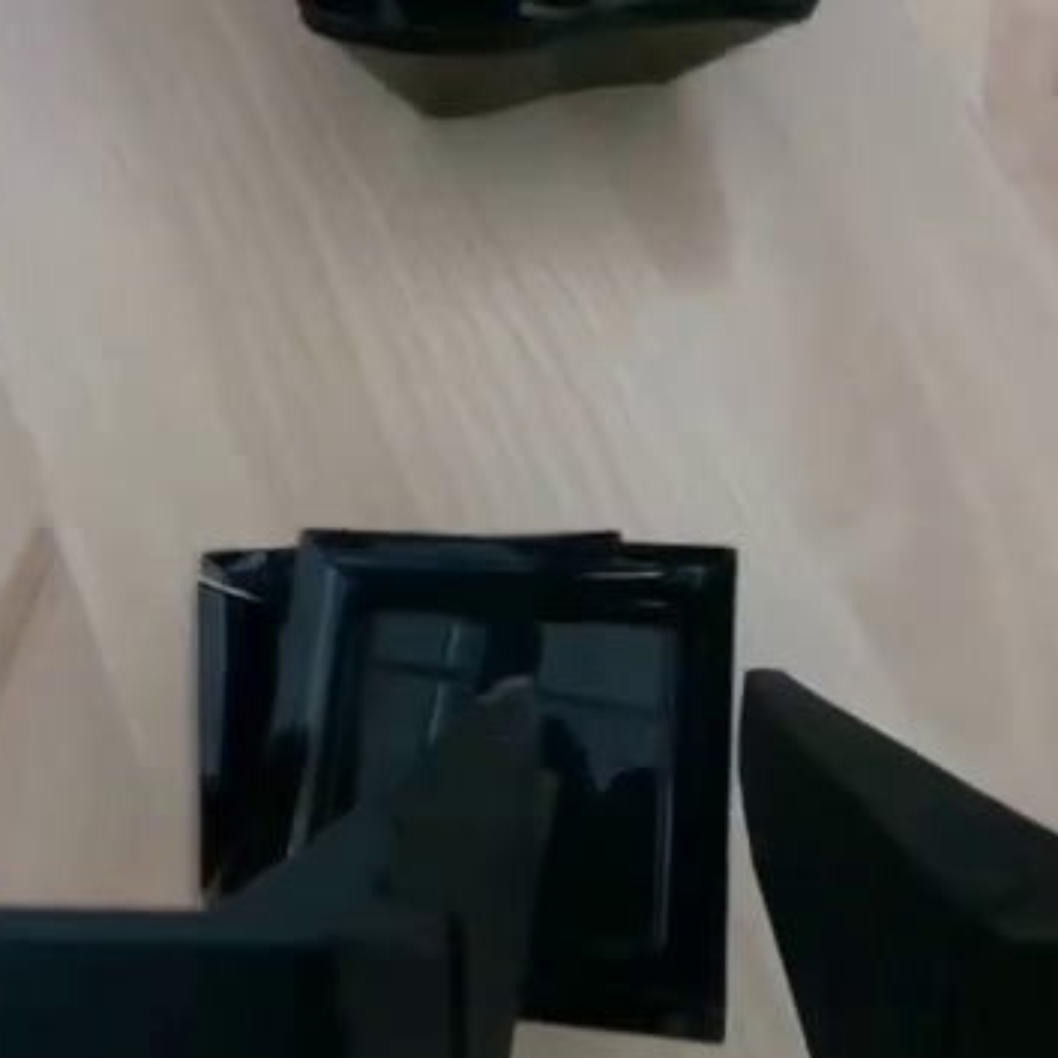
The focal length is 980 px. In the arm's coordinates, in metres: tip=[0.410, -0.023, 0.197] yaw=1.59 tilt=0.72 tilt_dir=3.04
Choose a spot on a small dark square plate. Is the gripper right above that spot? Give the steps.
Small dark square plate: pixel (364, 627)
Going straight down, the gripper lands at: (627, 719)
Offset right in the picture ~ -0.031 m
Offset up in the picture ~ 0.012 m
Picture right, in the arm's axes = (cos(yaw), sin(yaw)) = (cos(1.59), sin(1.59)) = (-0.019, 1.000)
Picture up, in the arm's axes = (-sin(yaw), cos(yaw)) = (-1.000, -0.019)
Move = offset right * picture right + offset up * picture up = -0.031 * (-0.019, 1.000) + 0.012 * (-1.000, -0.019) = (-0.011, -0.031) m
Goal = tip + move = (0.410, -0.023) + (-0.011, -0.031) = (0.399, -0.054) m
Distance to move = sqrt((-0.011)**2 + (-0.031)**2) = 0.033 m
Lined up (within 0.02 m)? 0.033 >= 0.02, so no
